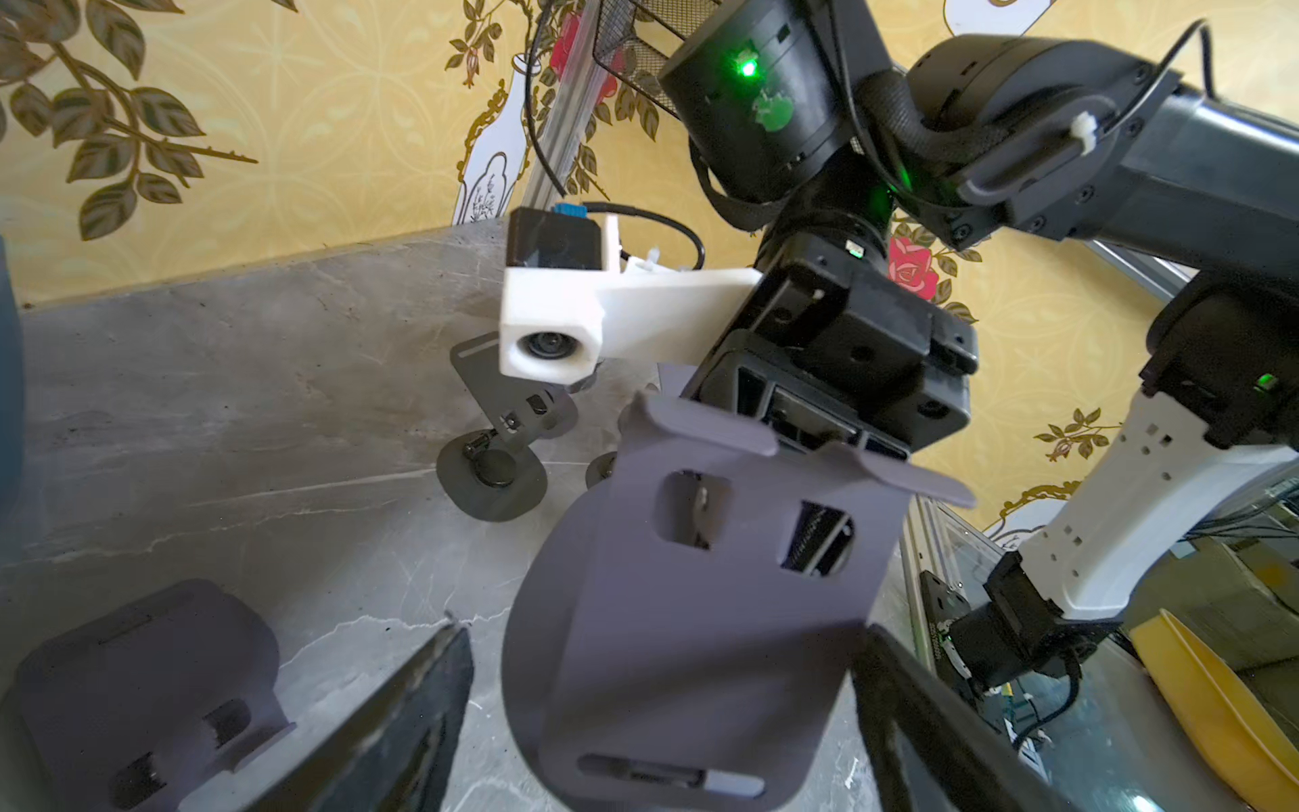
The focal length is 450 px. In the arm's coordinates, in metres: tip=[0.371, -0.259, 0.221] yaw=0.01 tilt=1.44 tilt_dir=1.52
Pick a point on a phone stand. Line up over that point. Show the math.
Phone stand: at (674, 632)
Spot straight below the gripper: (653, 650)
Error right in the picture ≈ -0.002 m
Error up in the picture ≈ -0.004 m
Picture right, in the arm's axes = (cos(yaw), sin(yaw)) = (cos(0.01), sin(0.01)) = (1.000, 0.010)
Picture up, in the arm's axes = (-sin(yaw), cos(yaw)) = (-0.010, 1.000)
Move = error right × picture right + error up × picture up = -0.002 × (1.000, 0.010) + (-0.004) × (-0.010, 1.000) = (-0.002, -0.004) m
Target = tip + move = (0.371, -0.259) + (-0.002, -0.004) = (0.369, -0.263) m
Distance to move = √((-0.002)² + (-0.004)²) = 0.004 m
Already lined up (within 0.02 m)? 0.004 < 0.02, so yes
